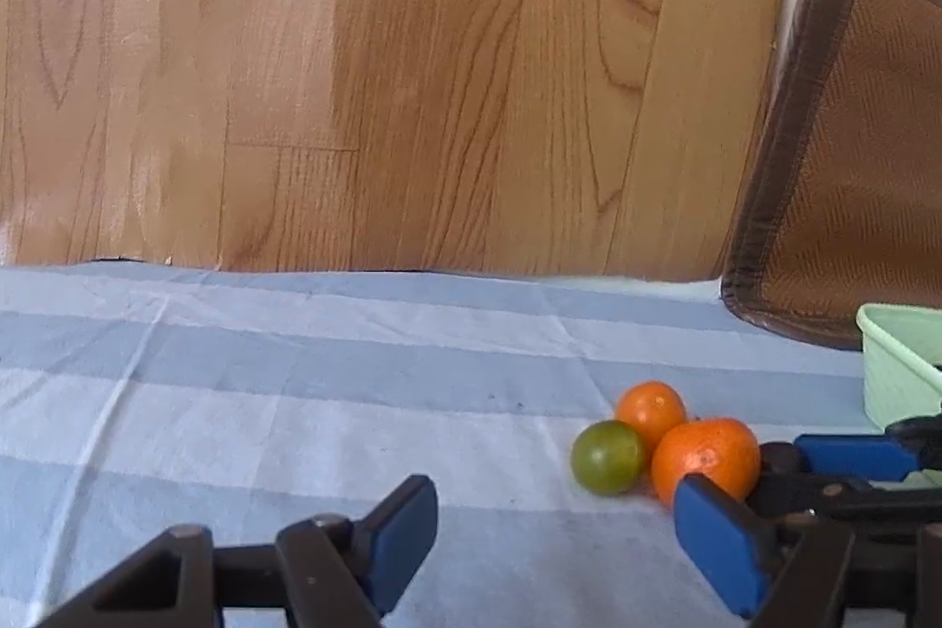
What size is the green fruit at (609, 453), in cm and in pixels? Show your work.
True span: about 2.7 cm
Edges: (586, 489), (628, 426)
Apparent span = sqrt((628 - 586)^2 + (489 - 426)^2) = 76 px
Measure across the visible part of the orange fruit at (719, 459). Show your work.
True span: about 3.9 cm
Edges: (651, 466), (760, 456)
Apparent span = sqrt((760 - 651)^2 + (466 - 456)^2) = 109 px
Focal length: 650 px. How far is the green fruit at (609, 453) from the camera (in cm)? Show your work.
Depth = focal length * true span / apparent span = 650 * 2.7 / 76 = 23.1 cm
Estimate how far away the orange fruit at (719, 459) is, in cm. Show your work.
Depth = focal length * true span / apparent span = 650 * 3.9 / 109 = 23.3 cm
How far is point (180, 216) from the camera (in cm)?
35.5
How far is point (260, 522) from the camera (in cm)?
18.2
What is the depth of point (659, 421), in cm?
24.0
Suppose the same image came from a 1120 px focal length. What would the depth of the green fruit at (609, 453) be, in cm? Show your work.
Depth = focal length * true span / apparent span = 1120 * 2.7 / 76 = 39.8 cm
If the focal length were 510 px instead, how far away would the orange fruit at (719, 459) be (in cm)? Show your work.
Depth = focal length * true span / apparent span = 510 * 3.9 / 109 = 18.2 cm
